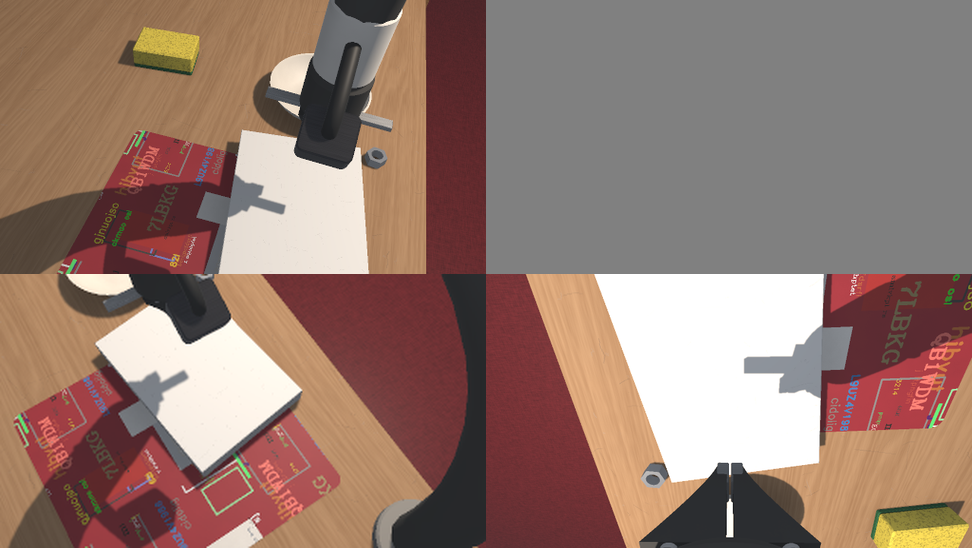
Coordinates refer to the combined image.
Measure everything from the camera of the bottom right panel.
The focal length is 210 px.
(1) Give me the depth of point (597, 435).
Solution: 243 mm or so.
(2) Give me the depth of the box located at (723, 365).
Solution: 182 mm or so.
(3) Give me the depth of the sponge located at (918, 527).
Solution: 271 mm or so.
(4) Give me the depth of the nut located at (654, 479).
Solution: 266 mm or so.
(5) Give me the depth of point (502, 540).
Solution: 1623 mm or so.
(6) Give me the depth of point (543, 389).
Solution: 1105 mm or so.
